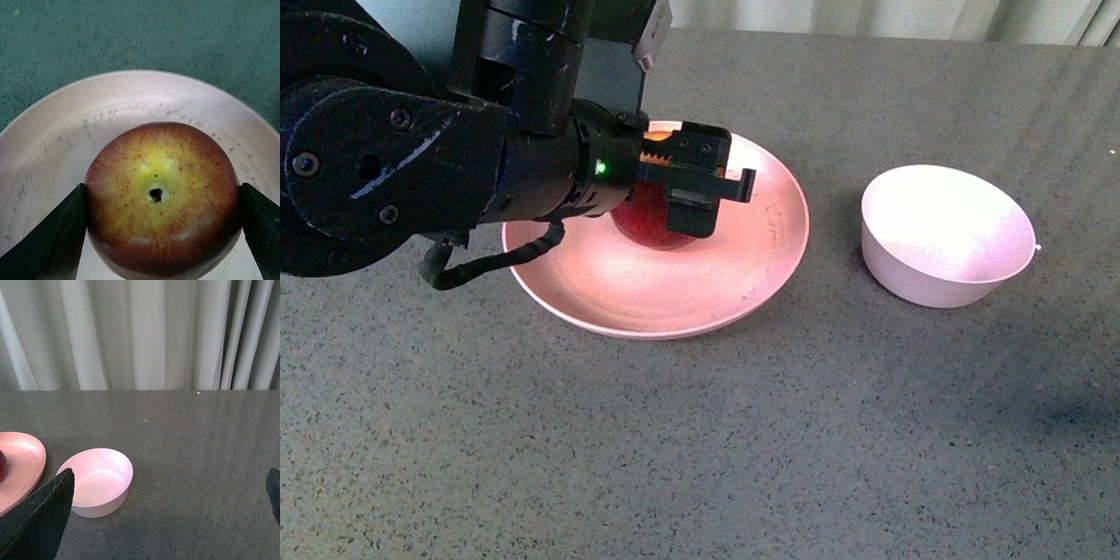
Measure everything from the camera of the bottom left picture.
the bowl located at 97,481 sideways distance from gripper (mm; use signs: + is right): -103
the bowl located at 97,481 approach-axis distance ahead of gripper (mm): 223
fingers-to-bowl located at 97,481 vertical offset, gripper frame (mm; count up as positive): -221
